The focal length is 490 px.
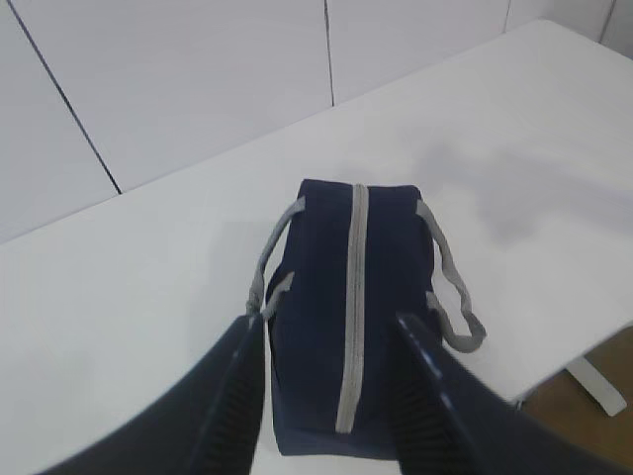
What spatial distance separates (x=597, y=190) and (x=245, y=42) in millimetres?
454

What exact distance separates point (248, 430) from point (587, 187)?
59.6 cm

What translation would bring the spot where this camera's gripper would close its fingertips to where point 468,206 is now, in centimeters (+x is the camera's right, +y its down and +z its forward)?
(17.7, -5.4, 45.9)

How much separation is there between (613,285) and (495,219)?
13.4 centimetres

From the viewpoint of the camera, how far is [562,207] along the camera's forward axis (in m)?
0.567

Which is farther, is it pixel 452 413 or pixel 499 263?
pixel 499 263

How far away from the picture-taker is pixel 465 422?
7.3 centimetres

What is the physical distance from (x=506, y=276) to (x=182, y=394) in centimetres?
48.5

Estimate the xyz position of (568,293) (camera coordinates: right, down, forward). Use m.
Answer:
(0.253, 0.072, 0.494)

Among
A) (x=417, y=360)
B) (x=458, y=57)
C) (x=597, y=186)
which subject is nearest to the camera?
(x=417, y=360)

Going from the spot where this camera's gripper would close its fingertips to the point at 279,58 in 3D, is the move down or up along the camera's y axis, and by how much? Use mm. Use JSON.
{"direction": "up", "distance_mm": 244}

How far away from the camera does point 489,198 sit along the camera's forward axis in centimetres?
58.5

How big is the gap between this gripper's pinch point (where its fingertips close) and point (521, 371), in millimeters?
388

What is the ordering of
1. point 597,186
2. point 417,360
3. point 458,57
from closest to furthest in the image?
point 417,360 < point 597,186 < point 458,57

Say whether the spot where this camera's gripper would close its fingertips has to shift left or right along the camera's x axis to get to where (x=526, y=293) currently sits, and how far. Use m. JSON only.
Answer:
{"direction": "right", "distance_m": 0.211}

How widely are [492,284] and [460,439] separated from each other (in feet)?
1.538

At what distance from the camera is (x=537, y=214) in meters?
0.563

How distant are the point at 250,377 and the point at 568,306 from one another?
1.534 feet

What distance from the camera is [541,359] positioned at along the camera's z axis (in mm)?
451

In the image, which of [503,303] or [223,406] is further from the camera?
[503,303]

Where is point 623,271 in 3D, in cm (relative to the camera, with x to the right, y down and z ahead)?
(31.5, 5.1, 50.5)

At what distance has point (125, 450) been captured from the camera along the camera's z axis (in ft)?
0.214

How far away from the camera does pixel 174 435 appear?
0.069m

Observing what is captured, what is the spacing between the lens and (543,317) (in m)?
0.479

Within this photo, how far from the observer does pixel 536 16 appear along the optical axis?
836 mm

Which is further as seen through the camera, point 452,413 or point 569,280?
point 569,280

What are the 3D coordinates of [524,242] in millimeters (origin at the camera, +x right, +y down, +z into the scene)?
(229, 23, 538)
